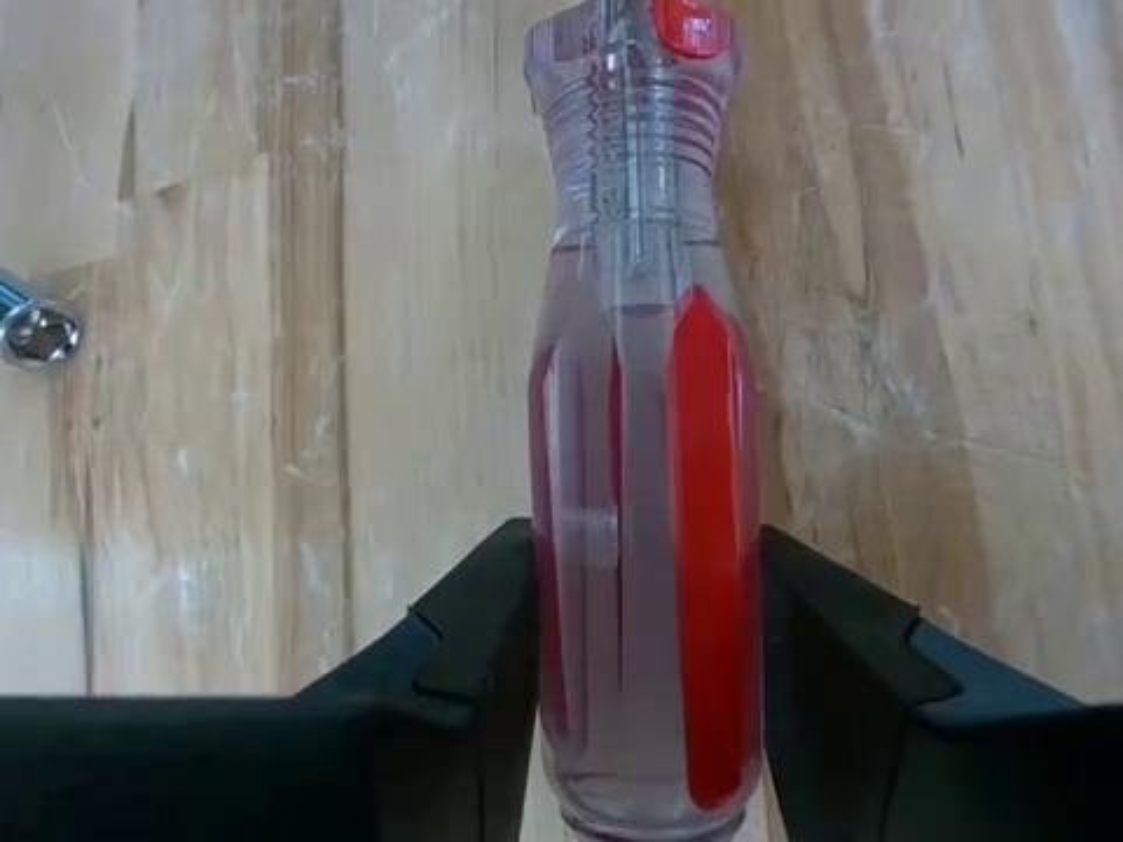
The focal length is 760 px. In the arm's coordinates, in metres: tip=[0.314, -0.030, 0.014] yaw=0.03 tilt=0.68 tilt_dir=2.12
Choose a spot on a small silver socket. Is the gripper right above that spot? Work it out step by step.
Small silver socket: pixel (5, 314)
Where the gripper would land: (639, 559)
Error right in the image ≈ -0.135 m
Error up in the image ≈ 0.054 m
Image right, in the arm's axes = (cos(yaw), sin(yaw)) = (cos(0.03), sin(0.03)) = (1.000, 0.030)
Image up, in the arm's axes = (-sin(yaw), cos(yaw)) = (-0.030, 1.000)
Move = error right × image right + error up × image up = -0.135 × (1.000, 0.030) + 0.054 × (-0.030, 1.000) = (-0.137, 0.050) m
Goal = tip + move = (0.314, -0.030) + (-0.137, 0.050) = (0.177, 0.020) m
Length of the move = √((-0.137)² + 0.050²) = 0.146 m
Lined up (within 0.02 m)? 0.146 ≥ 0.02, so no
